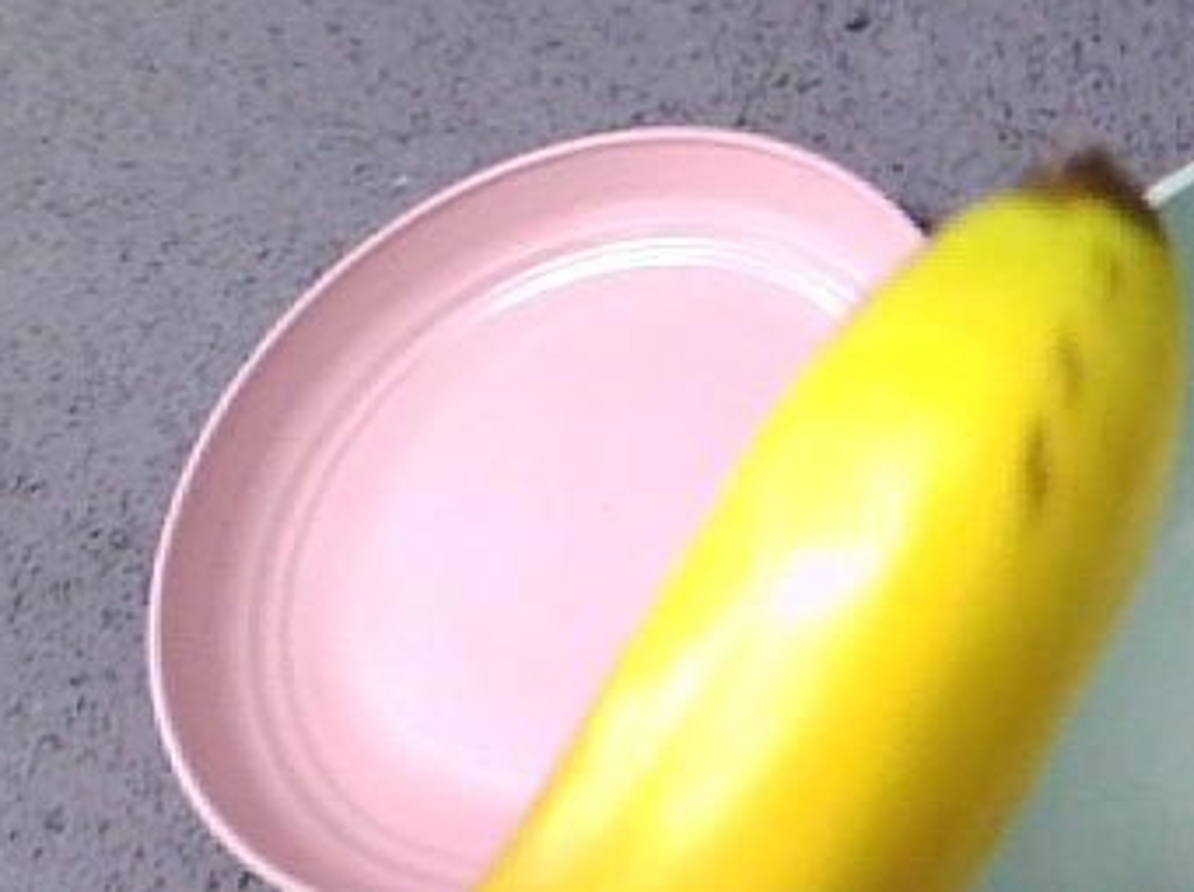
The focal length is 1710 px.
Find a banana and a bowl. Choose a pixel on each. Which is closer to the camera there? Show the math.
Banana: at (800, 757), depth: about 13.9 cm
Bowl: at (449, 477), depth: about 40.5 cm
Comparison: 13.9 < 40.5
Closer to the camera: banana
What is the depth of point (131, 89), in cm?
52.8
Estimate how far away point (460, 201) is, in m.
0.424
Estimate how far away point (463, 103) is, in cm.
47.0
